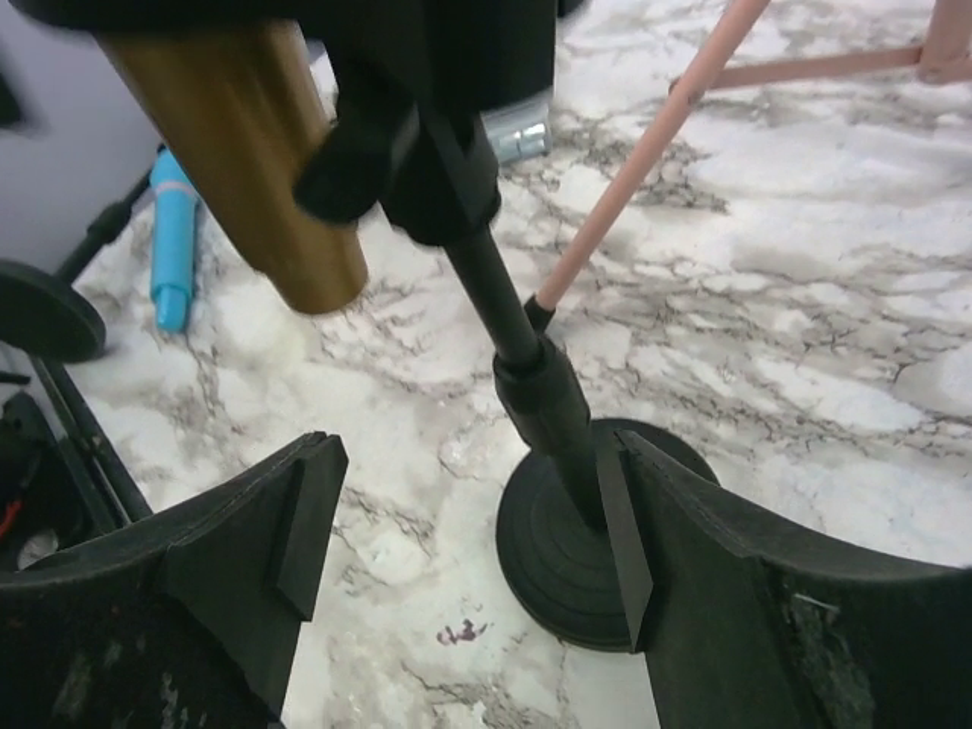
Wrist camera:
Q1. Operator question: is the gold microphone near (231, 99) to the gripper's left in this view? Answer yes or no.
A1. yes

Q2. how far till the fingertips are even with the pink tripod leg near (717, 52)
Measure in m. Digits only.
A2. 0.19

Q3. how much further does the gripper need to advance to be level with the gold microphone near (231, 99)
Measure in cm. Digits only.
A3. 2

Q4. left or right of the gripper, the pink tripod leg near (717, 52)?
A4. right

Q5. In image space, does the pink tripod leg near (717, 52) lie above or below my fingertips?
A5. above

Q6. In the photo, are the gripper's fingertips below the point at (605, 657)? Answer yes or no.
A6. no

